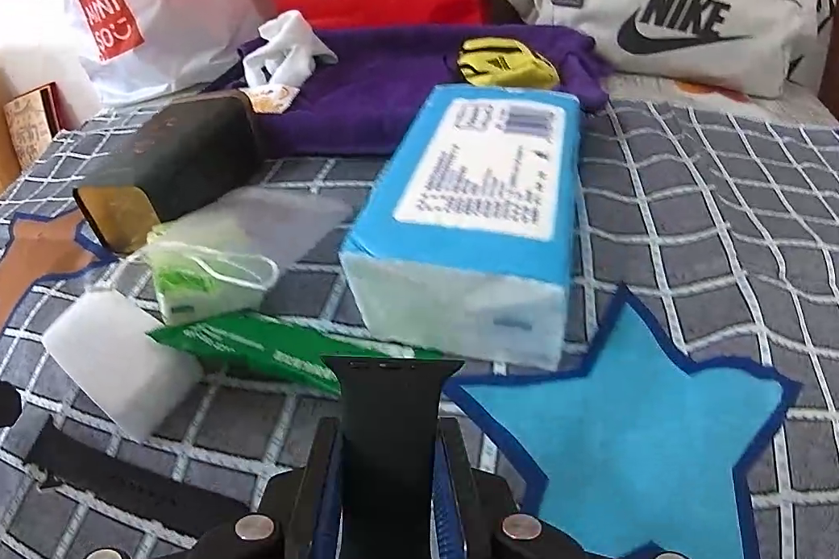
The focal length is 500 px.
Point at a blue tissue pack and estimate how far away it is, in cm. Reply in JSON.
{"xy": [455, 258], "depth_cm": 18.0}
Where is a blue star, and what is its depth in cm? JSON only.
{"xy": [643, 440], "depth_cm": 17.1}
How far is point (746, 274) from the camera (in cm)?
20.5
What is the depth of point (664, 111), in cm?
34.3
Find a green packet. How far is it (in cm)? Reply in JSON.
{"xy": [276, 349], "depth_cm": 20.9}
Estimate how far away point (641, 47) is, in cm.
38.0
